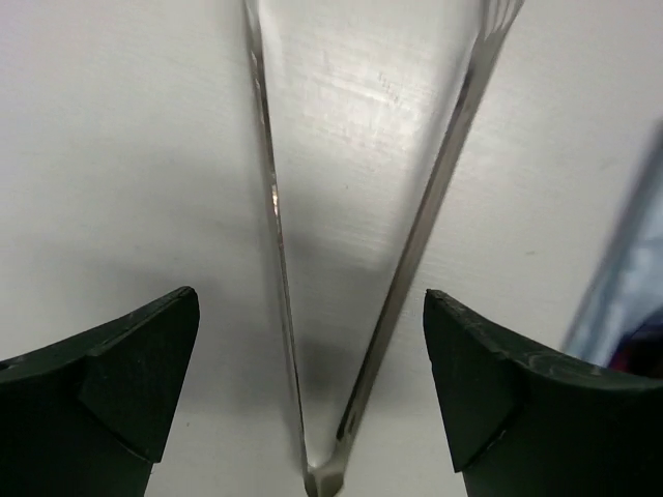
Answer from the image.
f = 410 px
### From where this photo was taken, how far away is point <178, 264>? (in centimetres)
18.7

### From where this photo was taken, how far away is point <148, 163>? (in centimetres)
17.7

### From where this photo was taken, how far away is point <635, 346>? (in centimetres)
19.5

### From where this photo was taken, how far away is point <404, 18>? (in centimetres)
16.6

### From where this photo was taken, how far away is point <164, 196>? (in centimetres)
18.0

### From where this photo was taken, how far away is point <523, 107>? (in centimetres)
17.5

